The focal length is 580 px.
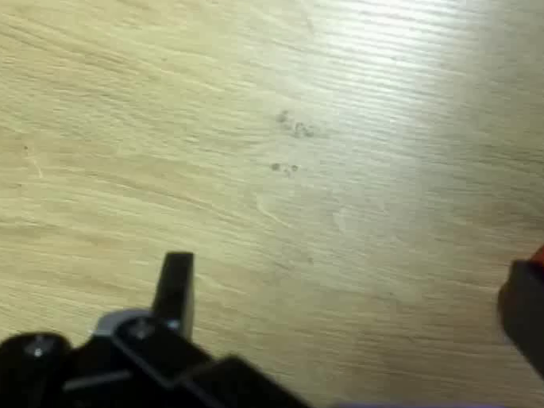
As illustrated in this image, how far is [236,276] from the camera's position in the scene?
0.37m

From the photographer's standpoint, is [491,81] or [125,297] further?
[125,297]

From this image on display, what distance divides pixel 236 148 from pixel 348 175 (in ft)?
0.23

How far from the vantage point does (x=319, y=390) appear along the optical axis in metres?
0.37

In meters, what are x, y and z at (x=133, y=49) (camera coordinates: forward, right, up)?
(0.371, -0.089, 0.099)

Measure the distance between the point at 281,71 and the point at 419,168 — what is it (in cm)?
10.2

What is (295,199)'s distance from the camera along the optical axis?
36.3cm

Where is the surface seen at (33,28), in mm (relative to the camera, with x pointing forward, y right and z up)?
(378, -157, 116)

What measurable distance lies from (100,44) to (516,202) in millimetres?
273

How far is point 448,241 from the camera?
355 mm

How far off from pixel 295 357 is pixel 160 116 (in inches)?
6.93

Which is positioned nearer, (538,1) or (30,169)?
(538,1)

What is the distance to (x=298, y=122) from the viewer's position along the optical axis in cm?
36.1

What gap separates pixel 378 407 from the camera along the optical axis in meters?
0.36

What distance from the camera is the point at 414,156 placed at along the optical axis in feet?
1.17

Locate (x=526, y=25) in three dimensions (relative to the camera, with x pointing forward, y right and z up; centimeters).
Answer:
(34.7, 14.4, 10.1)

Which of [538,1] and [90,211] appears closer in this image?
[538,1]

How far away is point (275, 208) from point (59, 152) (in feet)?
0.49

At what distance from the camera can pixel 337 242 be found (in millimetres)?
362

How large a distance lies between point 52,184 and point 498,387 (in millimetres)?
308

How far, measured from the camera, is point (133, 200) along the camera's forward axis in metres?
0.38
